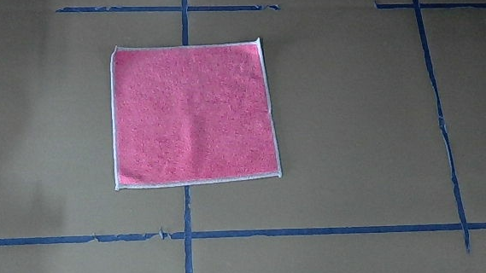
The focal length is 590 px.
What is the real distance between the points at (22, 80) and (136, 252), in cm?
33.4
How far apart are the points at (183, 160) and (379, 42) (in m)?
0.393
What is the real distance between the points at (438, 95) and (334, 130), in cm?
18.7
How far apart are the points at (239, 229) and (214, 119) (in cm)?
18.3
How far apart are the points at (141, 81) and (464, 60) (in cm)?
53.3
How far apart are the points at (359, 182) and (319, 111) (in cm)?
13.1
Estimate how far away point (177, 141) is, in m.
0.890
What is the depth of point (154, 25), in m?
0.976
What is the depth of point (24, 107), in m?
0.913
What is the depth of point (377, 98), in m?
0.947
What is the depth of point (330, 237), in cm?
84.4
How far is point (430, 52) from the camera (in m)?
0.986
